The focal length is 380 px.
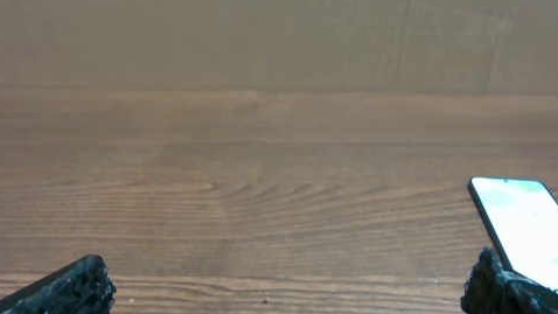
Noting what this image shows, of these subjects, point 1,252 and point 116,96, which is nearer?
point 1,252

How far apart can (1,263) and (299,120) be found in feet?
1.178

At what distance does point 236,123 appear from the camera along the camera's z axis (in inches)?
20.76

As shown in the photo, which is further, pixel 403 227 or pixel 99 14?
pixel 99 14

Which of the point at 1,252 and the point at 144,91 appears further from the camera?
the point at 144,91

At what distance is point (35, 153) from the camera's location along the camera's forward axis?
470 mm

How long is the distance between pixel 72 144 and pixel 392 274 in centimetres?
41.2

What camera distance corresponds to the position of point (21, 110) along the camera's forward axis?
576 millimetres

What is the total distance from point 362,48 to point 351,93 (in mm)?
73

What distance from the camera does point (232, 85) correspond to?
628 mm

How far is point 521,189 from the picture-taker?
1.236 feet

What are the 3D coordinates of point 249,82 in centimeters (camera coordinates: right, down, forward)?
(-4.8, -12.3, 62.4)

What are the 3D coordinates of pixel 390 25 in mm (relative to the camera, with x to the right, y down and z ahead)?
(170, -201, 563)

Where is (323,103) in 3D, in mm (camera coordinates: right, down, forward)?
(70, -83, 580)

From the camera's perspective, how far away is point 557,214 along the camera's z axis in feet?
1.127

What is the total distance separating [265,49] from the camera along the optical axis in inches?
23.41

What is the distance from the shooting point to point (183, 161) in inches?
17.67

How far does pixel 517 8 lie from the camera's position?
0.538 m

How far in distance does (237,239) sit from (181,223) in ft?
0.192

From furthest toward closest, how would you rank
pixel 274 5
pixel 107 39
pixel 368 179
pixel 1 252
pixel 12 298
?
pixel 107 39 > pixel 274 5 > pixel 368 179 > pixel 1 252 > pixel 12 298

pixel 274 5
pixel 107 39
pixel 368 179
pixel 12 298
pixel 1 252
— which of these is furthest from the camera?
pixel 107 39

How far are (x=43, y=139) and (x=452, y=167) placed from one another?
1.667ft

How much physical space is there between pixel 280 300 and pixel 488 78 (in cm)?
51.6
